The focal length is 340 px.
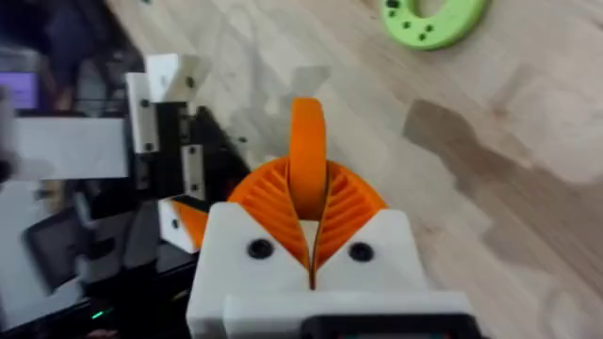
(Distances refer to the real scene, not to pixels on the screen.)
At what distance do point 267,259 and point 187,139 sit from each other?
24.6cm

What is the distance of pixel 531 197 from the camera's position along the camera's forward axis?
0.280m

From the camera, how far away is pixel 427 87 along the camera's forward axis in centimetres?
32.9

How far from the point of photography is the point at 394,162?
35.9 cm

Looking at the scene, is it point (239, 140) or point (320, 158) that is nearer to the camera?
point (320, 158)

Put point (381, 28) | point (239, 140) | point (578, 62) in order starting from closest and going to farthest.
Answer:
point (578, 62), point (381, 28), point (239, 140)

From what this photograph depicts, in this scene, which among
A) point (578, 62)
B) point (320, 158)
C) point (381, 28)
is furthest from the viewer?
point (381, 28)

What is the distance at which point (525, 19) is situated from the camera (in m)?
0.274

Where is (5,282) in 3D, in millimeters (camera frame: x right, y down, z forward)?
(-1011, 395, 1158)

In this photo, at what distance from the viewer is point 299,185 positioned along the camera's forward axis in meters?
0.172

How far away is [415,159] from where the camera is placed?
1.126 feet

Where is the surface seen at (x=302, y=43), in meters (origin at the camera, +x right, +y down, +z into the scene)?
(-0.003, -0.149, 0.424)

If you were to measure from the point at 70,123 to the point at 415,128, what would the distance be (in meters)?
0.320

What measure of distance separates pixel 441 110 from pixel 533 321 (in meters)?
0.196

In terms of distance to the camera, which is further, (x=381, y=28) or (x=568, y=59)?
(x=381, y=28)

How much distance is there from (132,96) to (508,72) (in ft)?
1.062

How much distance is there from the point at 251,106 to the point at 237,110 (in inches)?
1.29

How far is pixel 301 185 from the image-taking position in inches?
6.78

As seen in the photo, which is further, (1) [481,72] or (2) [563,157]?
(1) [481,72]

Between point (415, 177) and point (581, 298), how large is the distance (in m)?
0.159

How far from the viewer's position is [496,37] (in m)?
0.288

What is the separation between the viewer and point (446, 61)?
0.316m

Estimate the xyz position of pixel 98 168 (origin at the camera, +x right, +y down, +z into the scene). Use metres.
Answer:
(-0.193, 0.003, 0.321)
